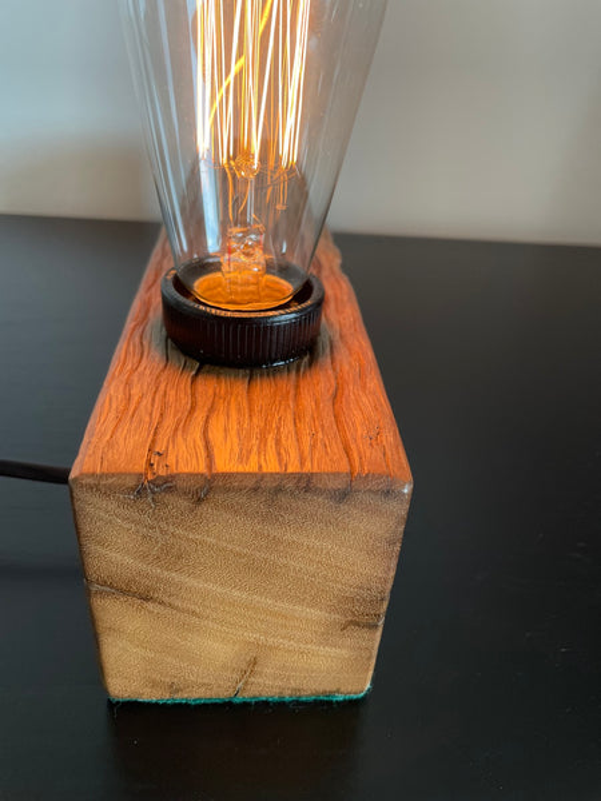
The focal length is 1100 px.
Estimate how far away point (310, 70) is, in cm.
38.8
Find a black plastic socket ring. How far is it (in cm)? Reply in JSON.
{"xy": [242, 326], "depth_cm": 37.4}
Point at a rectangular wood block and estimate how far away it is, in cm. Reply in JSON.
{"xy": [242, 510], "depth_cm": 33.1}
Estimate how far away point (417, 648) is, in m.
0.384
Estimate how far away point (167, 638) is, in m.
0.354
